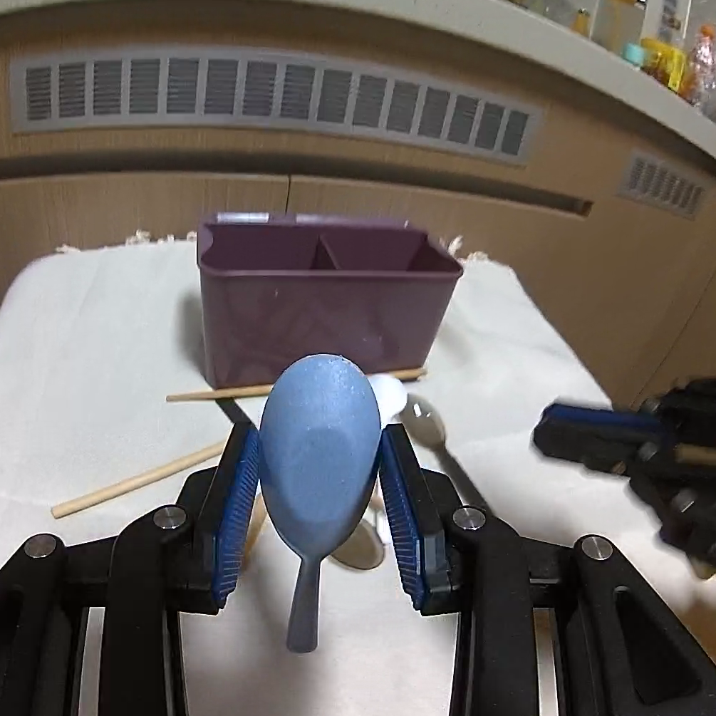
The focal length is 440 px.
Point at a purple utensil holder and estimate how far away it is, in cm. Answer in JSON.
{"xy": [288, 288], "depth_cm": 27.5}
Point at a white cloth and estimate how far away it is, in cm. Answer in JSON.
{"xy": [63, 410], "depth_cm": 27.6}
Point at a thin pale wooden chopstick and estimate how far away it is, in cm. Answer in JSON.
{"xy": [166, 471], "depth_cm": 25.7}
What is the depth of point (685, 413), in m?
0.127
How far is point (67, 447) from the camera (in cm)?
25.4
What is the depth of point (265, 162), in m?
0.439
